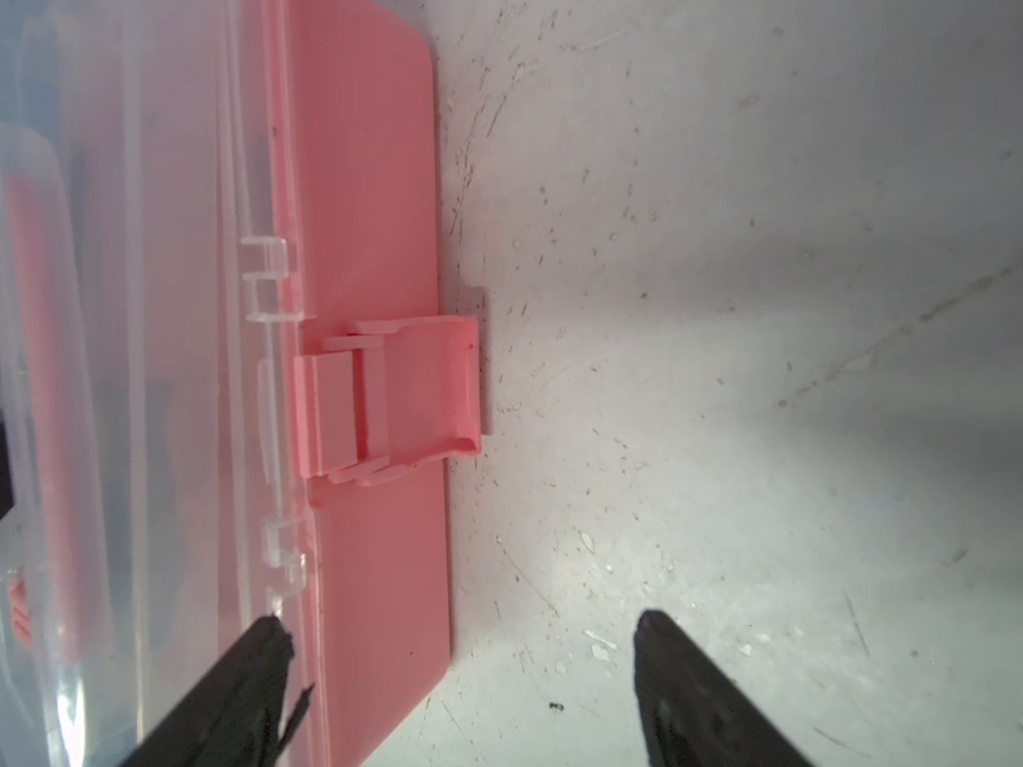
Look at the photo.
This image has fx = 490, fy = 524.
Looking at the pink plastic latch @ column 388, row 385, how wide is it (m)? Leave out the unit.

0.048

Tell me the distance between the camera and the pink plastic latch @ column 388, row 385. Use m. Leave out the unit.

0.158

